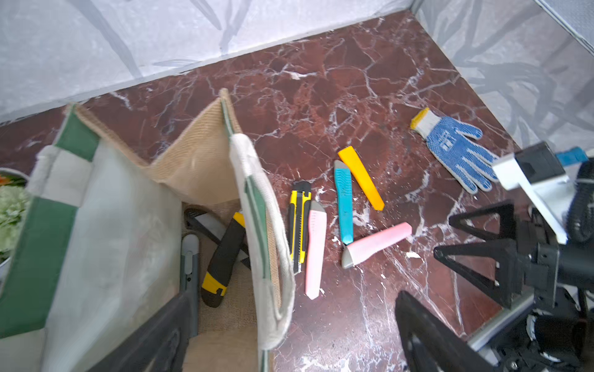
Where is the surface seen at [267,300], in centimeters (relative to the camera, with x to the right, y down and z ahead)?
(-1.9, 7.3, 14.1)

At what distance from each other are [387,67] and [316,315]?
0.575 metres

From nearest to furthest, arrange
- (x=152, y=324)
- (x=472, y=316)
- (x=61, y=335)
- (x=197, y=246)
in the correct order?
(x=152, y=324), (x=61, y=335), (x=197, y=246), (x=472, y=316)

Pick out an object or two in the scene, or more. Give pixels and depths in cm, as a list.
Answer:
- pink knife [376,244]: 38.8 cm
- black-yellow knife [223,254]: 33.3 cm
- pouch [106,209]: 20.2 cm
- grey knife [190,267]: 34.0 cm

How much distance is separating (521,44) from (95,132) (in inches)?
32.66

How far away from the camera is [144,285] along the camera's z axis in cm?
24.2

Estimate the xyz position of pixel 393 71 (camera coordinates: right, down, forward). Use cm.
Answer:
(25.8, -28.0, 55.0)

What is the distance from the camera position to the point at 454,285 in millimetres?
392

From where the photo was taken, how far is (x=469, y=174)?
467 millimetres

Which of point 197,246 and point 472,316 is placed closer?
point 197,246

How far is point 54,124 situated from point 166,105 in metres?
0.208

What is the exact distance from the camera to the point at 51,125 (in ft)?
1.336

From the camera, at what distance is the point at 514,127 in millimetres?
552

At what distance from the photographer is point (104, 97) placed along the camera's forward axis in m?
0.438

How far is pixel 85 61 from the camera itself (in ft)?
1.354

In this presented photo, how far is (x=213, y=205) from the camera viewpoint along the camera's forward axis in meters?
0.375

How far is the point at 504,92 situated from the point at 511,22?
150 millimetres

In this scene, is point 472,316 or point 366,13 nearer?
point 472,316
